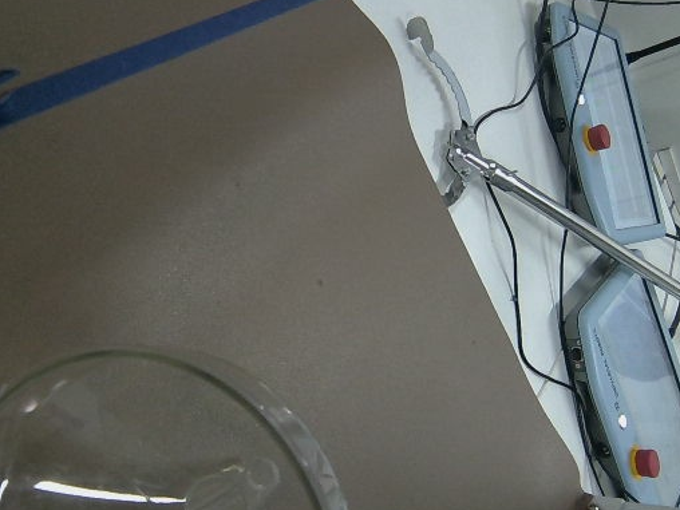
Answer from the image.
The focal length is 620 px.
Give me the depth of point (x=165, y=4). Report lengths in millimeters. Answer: 254 mm.
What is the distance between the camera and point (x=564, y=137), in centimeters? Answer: 73.4 cm.
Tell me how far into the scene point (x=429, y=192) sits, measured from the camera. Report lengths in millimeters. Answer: 362 mm.
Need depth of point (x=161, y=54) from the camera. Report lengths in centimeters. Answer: 24.9 cm.
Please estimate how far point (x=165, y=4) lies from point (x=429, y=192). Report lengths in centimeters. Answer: 17.7 cm.
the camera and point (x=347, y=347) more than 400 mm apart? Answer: No.
